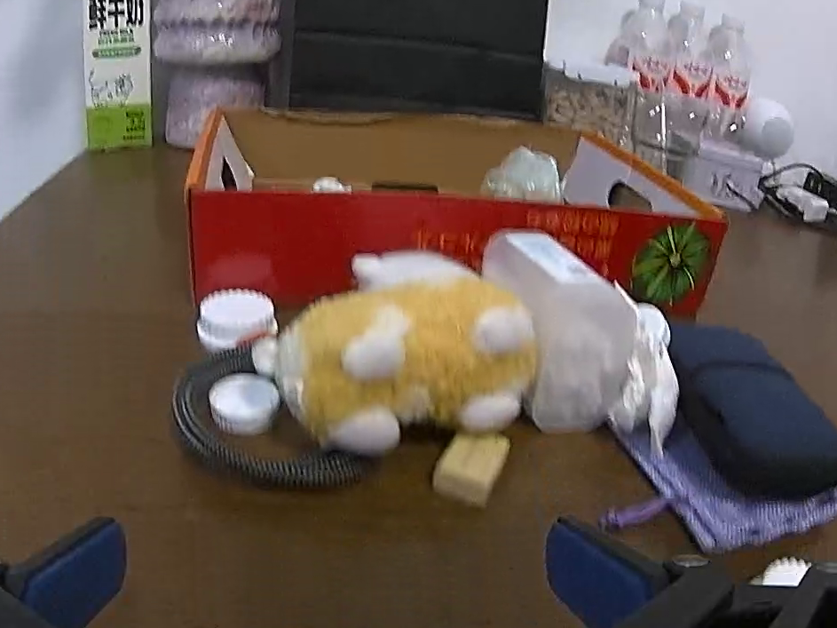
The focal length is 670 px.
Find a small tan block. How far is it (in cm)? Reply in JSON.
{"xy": [472, 467], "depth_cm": 24.8}
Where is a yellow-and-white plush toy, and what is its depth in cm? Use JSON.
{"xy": [414, 361], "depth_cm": 23.6}
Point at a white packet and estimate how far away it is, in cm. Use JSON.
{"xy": [648, 372], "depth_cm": 26.4}
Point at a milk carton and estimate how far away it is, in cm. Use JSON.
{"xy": [117, 50], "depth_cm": 61.8}
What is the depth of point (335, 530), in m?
0.236
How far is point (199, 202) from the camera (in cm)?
32.8
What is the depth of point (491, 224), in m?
0.349
